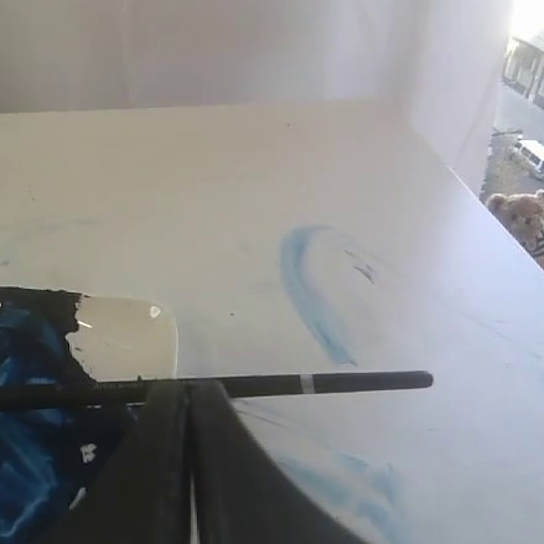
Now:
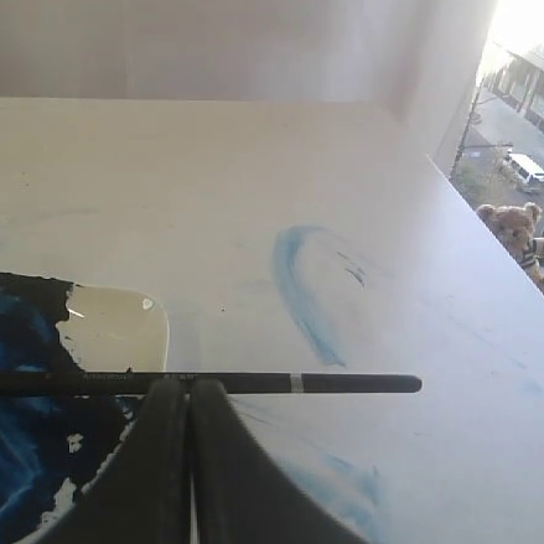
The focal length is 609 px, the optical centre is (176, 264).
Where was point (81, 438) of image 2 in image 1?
[94, 447]
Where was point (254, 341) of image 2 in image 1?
[264, 343]
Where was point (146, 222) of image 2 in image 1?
[152, 229]
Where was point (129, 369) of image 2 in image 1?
[139, 377]
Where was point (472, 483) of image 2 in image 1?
[489, 478]
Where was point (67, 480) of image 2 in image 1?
[82, 490]
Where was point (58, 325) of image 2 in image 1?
[68, 336]
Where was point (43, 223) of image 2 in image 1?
[50, 236]
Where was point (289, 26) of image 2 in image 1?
[287, 27]
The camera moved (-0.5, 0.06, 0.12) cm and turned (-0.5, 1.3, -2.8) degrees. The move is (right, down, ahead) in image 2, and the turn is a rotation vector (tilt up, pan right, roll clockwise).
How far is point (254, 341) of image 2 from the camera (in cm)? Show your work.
In image 1: (264, 343)
Lens distortion: small
With the camera's turn undone = (264, 343) rotated by (0.5, -1.3, 2.8) degrees = (246, 341)
Shift in x = 246 − 254 = -8 px, too small to triangulate
Estimated depth ≈ 37.5 cm
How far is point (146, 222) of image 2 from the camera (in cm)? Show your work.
In image 1: (152, 229)
Lens distortion: small
With the camera's turn undone = (152, 229) rotated by (0.5, -1.3, 2.8) degrees = (140, 222)
Shift in x = 140 − 146 = -6 px, too small to triangulate
Estimated depth ≈ 49.0 cm
